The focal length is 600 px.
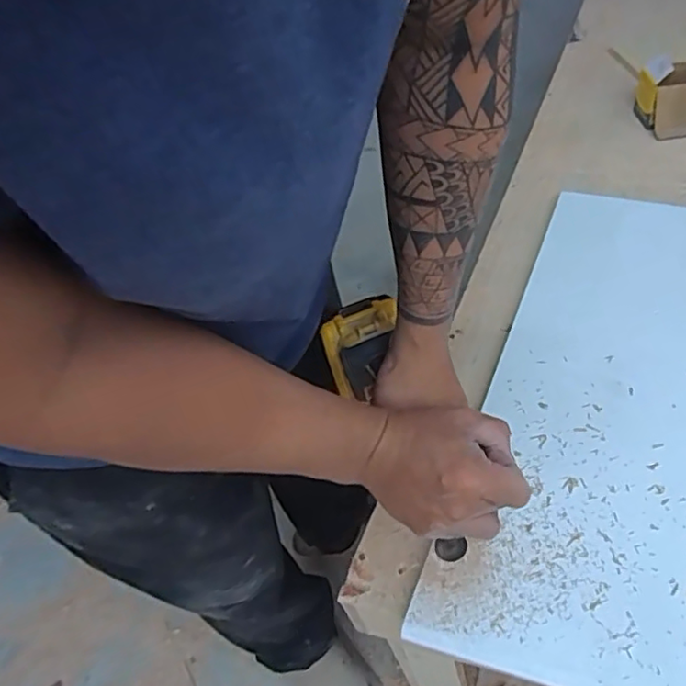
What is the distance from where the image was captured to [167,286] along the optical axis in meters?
0.266

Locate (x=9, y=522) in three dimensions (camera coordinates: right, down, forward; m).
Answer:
(-0.666, 0.388, 1.430)

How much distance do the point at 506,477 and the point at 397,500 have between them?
0.274 ft

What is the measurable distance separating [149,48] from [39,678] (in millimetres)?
1293

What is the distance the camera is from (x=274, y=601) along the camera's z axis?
779 millimetres

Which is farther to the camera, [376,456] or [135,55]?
[376,456]

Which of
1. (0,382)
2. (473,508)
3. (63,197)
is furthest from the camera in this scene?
(473,508)

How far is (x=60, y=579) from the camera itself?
1318 mm

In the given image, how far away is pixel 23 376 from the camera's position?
268 mm

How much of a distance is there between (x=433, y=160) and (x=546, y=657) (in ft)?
1.496

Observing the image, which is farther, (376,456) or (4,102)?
(376,456)

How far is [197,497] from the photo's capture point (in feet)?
1.950

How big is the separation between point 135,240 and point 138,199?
16 mm

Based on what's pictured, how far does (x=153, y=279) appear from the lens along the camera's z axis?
0.255 meters

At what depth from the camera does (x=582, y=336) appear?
0.790 meters

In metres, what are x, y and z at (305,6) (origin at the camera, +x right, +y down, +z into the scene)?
(-0.009, -0.116, 0.225)

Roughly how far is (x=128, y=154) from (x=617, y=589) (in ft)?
1.875

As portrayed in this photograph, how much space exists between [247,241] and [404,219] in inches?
7.99

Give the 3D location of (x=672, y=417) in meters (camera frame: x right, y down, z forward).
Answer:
(0.406, 0.092, 0.665)

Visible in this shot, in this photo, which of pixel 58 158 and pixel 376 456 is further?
pixel 376 456

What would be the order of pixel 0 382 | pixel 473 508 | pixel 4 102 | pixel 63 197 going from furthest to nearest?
1. pixel 473 508
2. pixel 0 382
3. pixel 63 197
4. pixel 4 102

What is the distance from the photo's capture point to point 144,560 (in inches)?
24.08

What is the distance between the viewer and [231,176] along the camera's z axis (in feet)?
0.798
